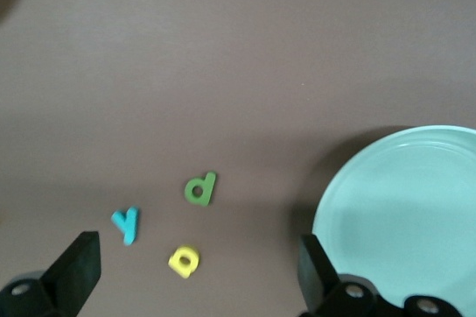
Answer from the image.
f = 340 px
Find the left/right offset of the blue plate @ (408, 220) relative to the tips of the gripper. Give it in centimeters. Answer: Roughly 17.6 centimeters right for the blue plate @ (408, 220).
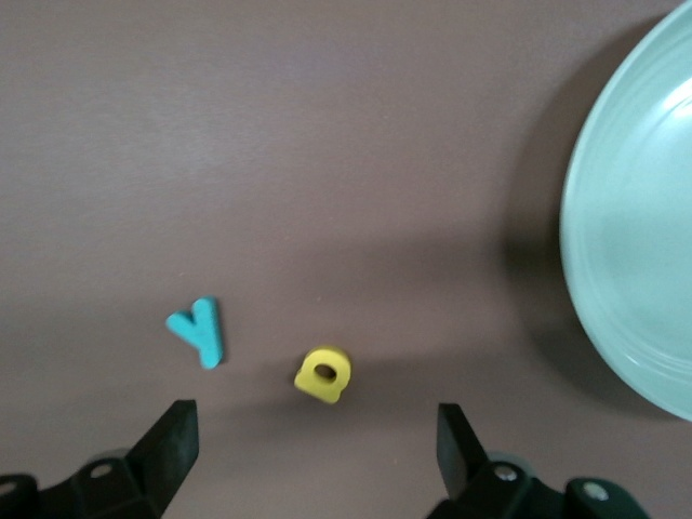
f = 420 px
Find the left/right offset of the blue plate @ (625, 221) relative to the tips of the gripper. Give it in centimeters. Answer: Roughly 14.0 centimeters right for the blue plate @ (625, 221).
